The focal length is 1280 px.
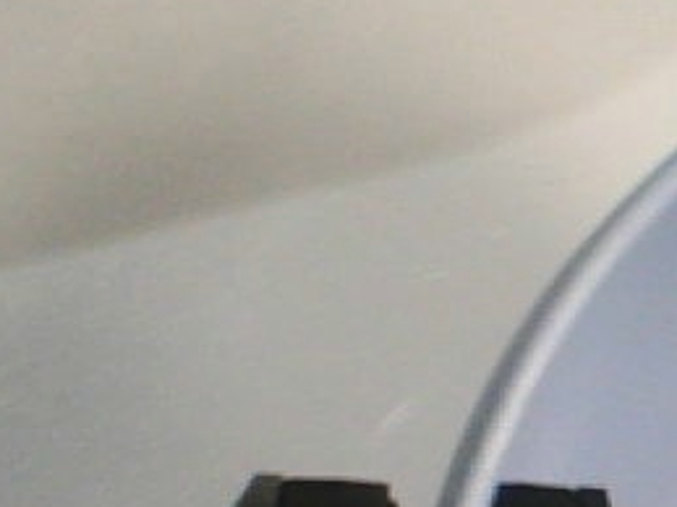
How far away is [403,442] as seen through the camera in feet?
0.788

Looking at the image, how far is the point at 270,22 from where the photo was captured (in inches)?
10.06

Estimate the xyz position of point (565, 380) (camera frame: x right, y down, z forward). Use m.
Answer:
(0.024, 0.013, 0.133)

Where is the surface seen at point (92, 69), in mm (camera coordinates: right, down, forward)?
(-47, -35, 252)

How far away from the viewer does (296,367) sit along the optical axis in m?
0.242

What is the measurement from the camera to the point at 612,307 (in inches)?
5.21

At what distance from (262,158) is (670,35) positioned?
8.7 centimetres

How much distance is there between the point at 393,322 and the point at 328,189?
29 mm

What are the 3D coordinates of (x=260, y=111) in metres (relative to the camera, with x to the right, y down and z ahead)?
(-0.015, -0.028, 0.252)

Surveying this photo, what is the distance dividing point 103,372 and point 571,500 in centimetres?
14.4

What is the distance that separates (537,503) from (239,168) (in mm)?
147

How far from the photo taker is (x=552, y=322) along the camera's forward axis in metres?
0.126

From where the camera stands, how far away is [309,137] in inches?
9.89

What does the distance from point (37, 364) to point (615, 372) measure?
13.5 centimetres

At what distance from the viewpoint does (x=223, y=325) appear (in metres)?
0.243

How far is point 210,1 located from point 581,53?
0.245ft

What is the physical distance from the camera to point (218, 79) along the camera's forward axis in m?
0.253

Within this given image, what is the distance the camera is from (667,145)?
0.255m
